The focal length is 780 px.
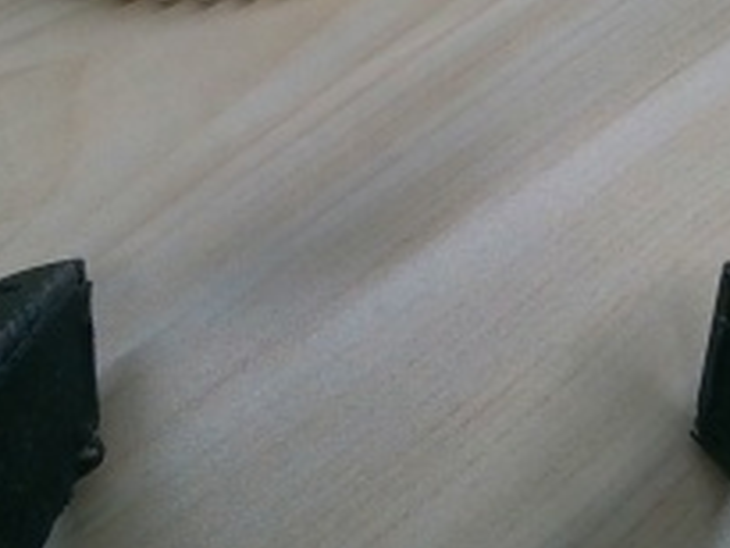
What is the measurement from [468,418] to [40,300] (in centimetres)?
6.0

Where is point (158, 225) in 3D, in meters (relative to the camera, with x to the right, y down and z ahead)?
(-0.033, -0.008, 0.122)

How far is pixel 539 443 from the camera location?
10.9 centimetres

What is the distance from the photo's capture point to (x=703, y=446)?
0.11 meters

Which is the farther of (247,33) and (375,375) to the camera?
(247,33)

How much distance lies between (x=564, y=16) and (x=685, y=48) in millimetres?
22

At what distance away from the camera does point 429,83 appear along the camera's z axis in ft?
0.45

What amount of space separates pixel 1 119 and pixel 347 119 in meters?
0.06

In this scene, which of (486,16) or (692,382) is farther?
(486,16)

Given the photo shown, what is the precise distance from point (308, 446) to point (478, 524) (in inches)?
0.98

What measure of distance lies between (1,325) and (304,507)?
4.8 cm

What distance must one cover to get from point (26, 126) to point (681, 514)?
4.65 inches

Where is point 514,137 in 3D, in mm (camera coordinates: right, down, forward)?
(25, -23, 131)

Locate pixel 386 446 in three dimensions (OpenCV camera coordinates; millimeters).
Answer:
(3, 24, 108)

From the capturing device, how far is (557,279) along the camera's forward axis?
0.393 feet

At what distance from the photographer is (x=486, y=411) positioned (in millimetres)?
110

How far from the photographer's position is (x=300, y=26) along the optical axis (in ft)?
0.46

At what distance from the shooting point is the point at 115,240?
0.395 ft

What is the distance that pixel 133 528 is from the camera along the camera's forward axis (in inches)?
4.02

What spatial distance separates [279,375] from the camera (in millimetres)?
112

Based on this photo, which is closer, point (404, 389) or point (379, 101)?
point (404, 389)
